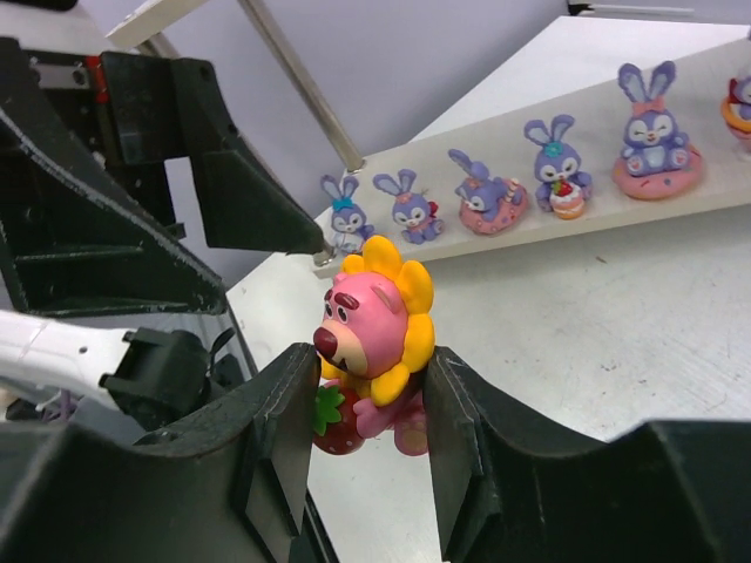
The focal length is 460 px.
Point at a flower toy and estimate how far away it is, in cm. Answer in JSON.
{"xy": [373, 340], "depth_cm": 13.5}
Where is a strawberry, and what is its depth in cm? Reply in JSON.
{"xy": [335, 427], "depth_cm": 14.0}
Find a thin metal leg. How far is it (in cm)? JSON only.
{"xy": [343, 147], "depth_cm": 58.9}
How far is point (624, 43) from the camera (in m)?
0.623
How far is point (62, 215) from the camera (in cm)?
17.7
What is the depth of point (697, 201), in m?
0.346
